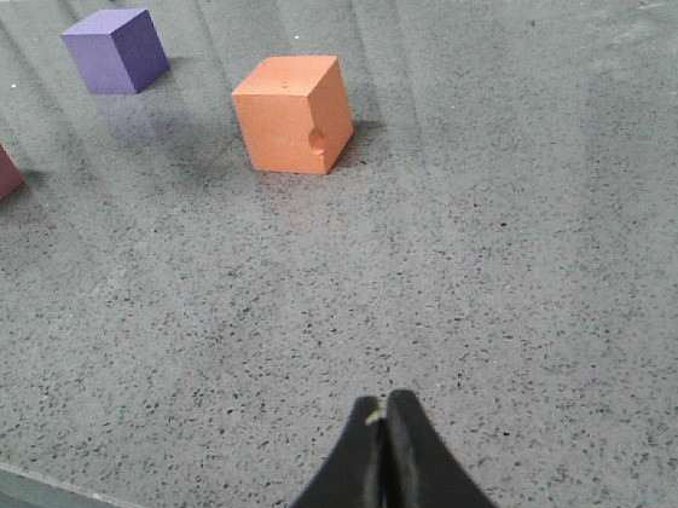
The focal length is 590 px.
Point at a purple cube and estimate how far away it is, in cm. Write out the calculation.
Pixel: (114, 45)
Edges: (79, 70), (155, 33)
Size in the image = sqrt((155 - 79)^2 + (70 - 33)^2) = 85 px
Actual size ≈ 8.4 cm
Distance from the camera = focal length * actual size / size in the image = 590 * 8.4 / 85 = 58.3 cm
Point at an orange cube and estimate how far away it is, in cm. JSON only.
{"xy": [291, 103], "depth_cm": 39.0}
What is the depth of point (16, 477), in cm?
27.1
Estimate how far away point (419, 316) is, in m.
0.301
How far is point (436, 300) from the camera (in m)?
0.307
